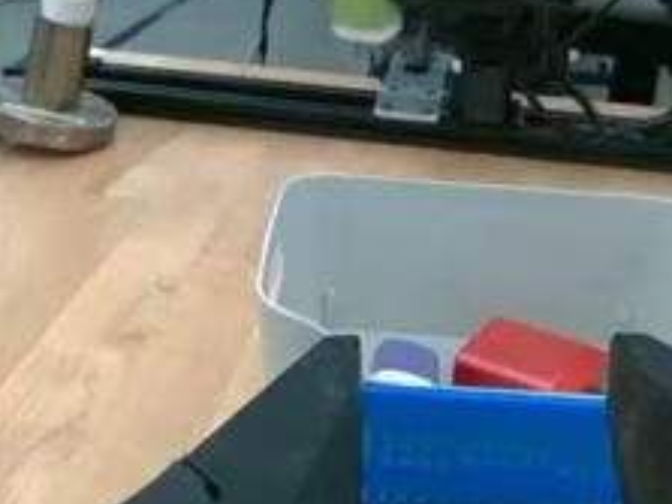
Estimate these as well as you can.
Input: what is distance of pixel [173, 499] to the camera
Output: The camera is 7.0 cm from pixel [173, 499].
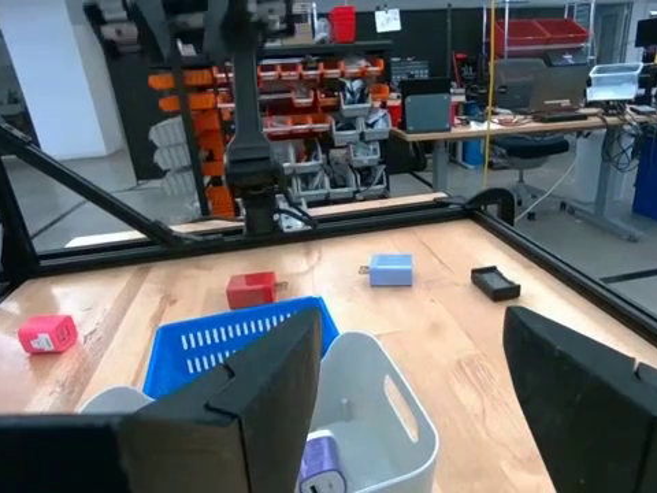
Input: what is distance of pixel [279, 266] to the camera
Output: The camera is 64.6 cm from pixel [279, 266].
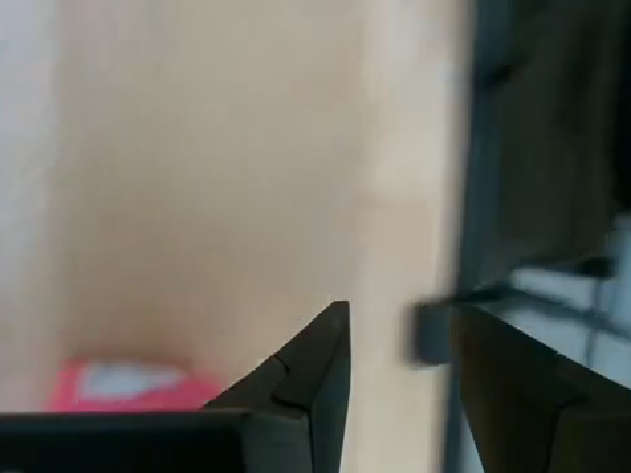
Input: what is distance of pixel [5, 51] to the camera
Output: The camera is 10.6 cm from pixel [5, 51].
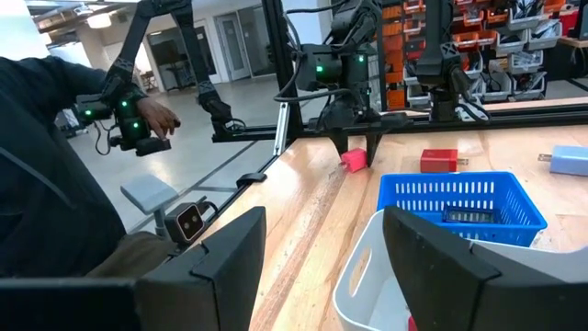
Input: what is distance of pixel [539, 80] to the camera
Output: The camera is 178.1 cm from pixel [539, 80].
